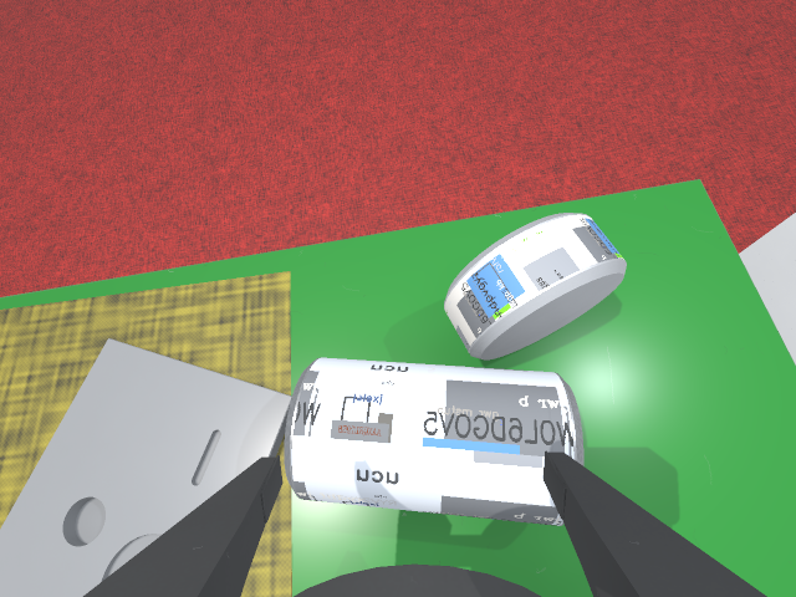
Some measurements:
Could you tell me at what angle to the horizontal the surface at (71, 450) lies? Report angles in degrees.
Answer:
0°
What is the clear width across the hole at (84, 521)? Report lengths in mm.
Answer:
23 millimeters
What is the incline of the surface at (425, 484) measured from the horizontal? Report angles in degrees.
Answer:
40°
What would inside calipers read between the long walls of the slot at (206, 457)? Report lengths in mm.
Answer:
6 millimeters
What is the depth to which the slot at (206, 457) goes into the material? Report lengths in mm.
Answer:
4 millimeters
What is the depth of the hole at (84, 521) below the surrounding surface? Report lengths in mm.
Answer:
8 millimeters
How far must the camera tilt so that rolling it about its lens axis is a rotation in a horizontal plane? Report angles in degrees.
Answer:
23°
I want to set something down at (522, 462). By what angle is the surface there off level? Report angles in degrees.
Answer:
17°
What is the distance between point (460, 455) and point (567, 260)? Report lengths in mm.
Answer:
90 millimeters
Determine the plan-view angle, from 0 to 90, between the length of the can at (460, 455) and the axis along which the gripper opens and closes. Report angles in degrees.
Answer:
6°
